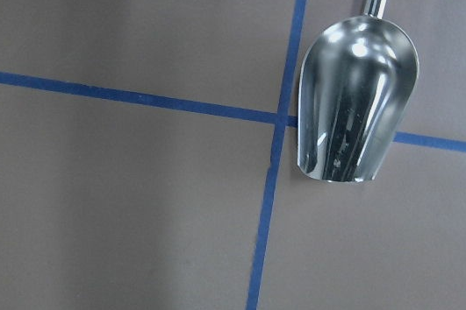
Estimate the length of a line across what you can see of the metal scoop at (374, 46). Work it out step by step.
Physical size ≈ 7.9 cm
Edge pixels: (328, 28), (418, 64)
Size in pixels = √((418 - 328)² + (64 - 28)²) = 97 px
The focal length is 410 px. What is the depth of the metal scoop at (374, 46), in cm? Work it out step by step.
Distance from the camera = focal length · physical size / size in pixels = 410 · 7.9 / 97 = 33.4 cm
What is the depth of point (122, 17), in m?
0.352
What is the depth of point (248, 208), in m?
0.364
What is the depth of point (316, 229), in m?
0.370
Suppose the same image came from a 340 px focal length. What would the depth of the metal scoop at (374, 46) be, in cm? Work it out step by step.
Distance from the camera = focal length · physical size / size in pixels = 340 · 7.9 / 97 = 27.7 cm
